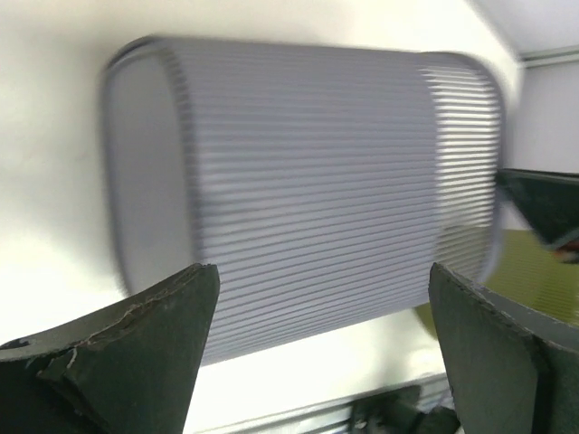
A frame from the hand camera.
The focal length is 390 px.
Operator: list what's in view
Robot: grey ribbed box-like object, dark gripper fingers, white surface, olive-green area
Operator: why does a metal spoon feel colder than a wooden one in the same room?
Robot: Metal conducts heat away from your hand faster than wood does.
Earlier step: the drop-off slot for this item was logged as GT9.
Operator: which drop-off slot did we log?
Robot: The drop-off slot was logged as GT9.
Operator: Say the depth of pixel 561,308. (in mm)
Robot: 506 millimeters.
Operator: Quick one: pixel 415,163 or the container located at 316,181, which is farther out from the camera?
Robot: Pixel 415,163.
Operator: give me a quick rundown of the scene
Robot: A grey, ribbed, box-like object sits on a white surface, with the camera's own dark gripper fingers at the bottom edge. Another dark part reaches in from the right, next to the object. The image is a bit blurry, and there's an olive-green area at the right edge.
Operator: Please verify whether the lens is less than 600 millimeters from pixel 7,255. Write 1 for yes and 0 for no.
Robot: 1
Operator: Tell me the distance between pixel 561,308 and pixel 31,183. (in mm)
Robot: 622 millimeters.
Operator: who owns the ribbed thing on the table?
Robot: can't tell from a photo
